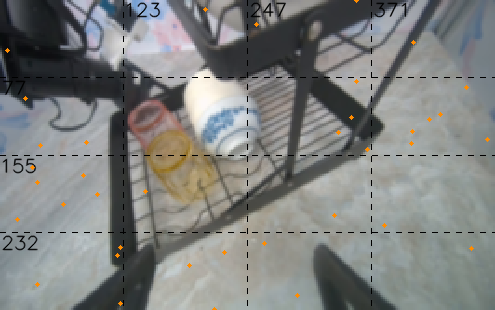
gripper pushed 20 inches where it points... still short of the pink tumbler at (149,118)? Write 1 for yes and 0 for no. 0
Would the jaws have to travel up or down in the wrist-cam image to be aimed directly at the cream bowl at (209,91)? Up.
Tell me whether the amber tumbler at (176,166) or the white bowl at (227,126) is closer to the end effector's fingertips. The amber tumbler.
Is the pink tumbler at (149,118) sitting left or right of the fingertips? Left.
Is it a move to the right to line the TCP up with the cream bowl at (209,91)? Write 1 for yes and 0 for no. 0
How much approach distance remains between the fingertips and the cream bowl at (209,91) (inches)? Approximately 8.8 inches.
